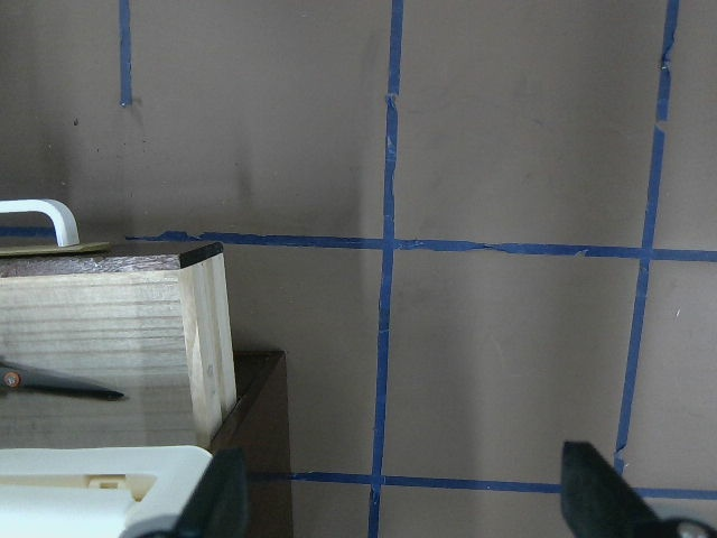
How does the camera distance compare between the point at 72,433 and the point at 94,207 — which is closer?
the point at 72,433

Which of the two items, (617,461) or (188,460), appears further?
(617,461)

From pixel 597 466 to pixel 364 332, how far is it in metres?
0.380

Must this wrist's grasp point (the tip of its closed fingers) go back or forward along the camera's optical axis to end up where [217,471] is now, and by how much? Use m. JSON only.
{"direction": "back", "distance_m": 0.030}

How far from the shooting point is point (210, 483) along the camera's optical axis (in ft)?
0.407

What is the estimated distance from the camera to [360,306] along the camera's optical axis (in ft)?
1.635

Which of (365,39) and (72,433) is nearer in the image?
(72,433)

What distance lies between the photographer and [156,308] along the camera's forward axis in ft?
1.131

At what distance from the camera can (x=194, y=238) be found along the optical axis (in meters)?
0.495

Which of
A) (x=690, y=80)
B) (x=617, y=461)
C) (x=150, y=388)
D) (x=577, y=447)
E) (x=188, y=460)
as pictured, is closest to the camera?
(x=577, y=447)

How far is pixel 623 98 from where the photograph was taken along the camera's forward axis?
45.9 cm

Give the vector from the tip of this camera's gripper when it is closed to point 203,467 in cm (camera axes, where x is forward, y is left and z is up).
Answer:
(12.1, 9.7, -5.0)

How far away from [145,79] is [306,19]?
156 mm

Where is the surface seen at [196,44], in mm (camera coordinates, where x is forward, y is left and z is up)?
(465, 147, 201)

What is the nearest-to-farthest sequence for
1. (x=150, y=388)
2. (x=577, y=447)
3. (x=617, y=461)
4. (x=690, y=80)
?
(x=577, y=447), (x=150, y=388), (x=690, y=80), (x=617, y=461)

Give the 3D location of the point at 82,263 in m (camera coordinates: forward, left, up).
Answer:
(0.334, 0.179, 0.003)

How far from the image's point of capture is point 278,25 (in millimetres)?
460

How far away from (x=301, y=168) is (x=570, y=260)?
10.35 inches

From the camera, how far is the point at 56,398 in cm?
39.0

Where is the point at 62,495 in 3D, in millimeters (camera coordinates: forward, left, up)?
(252, 145, -110)

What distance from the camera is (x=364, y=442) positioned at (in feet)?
1.708

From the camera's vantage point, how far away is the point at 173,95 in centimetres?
47.4

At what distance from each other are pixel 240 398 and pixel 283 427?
116 millimetres

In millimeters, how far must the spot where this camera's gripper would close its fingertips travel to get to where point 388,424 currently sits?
369

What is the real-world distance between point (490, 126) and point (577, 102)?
7.9cm

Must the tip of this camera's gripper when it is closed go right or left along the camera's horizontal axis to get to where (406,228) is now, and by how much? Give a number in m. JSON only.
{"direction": "right", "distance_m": 0.030}

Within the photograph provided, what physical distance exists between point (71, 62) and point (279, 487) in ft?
1.412
